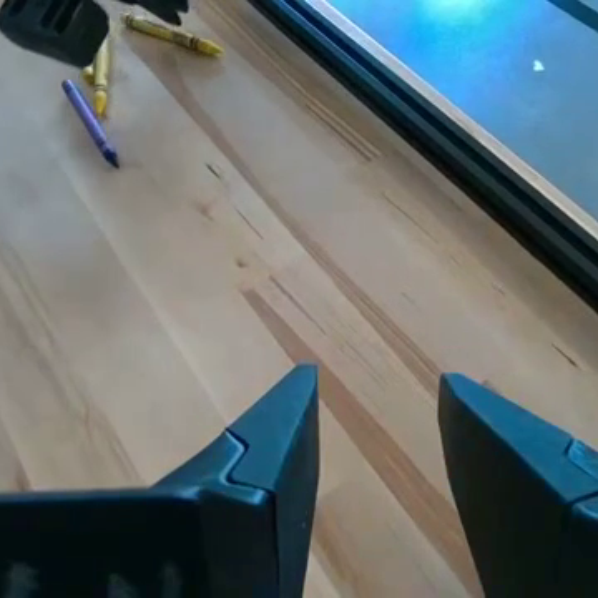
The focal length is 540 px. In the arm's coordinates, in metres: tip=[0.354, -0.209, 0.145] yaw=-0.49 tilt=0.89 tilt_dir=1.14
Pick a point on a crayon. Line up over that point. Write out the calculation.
Crayon: at (201, 49)
Going straight down, the gripper lands at: (390, 510)
Offset right in the image ≈ -0.124 m
Offset up in the image ≈ 0.310 m
Image right, in the arm's axes = (cos(yaw), sin(yaw)) = (cos(-0.49), sin(-0.49)) = (0.882, -0.471)
Image up, in the arm's axes = (-sin(yaw), cos(yaw)) = (0.471, 0.882)
Move = offset right * image right + offset up * image up = -0.124 * (0.882, -0.471) + 0.310 * (0.471, 0.882) = (0.037, 0.332) m
Goal = tip + move = (0.354, -0.209) + (0.037, 0.332) = (0.391, 0.123) m
Distance to move = sqrt(0.037^2 + 0.332^2) = 0.334 m
Already lined up (within 0.02 m)? 0.334 >= 0.02, so no
